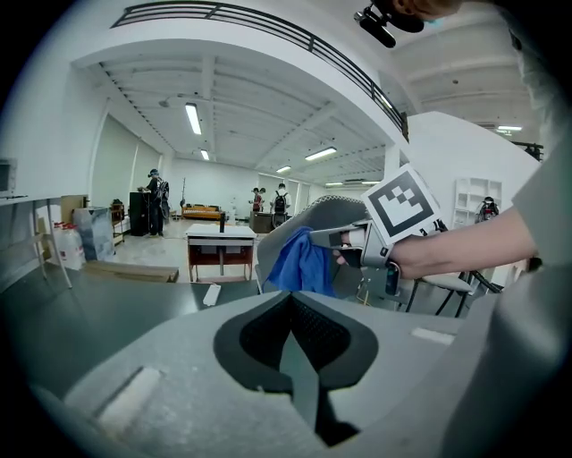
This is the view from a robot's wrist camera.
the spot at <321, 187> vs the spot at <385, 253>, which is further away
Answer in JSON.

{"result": "spot at <321, 187>"}

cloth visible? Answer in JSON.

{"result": true}

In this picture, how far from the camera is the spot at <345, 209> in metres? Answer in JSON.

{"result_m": 0.30}

